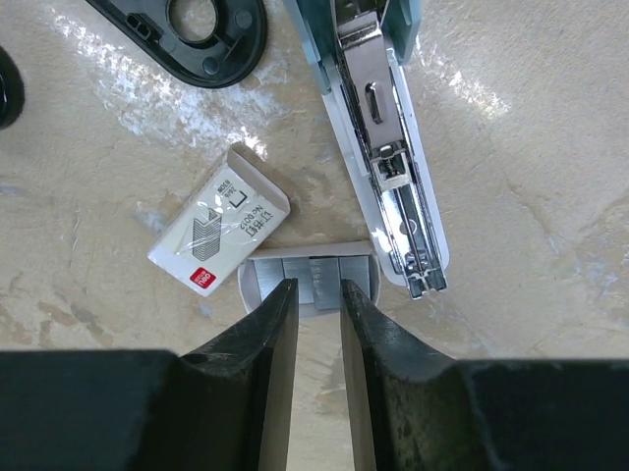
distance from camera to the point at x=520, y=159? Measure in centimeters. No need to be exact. Approximately 16 cm.
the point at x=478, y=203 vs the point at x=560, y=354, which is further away The point at x=560, y=354.
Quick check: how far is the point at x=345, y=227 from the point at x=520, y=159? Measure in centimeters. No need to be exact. Approximately 8 cm.
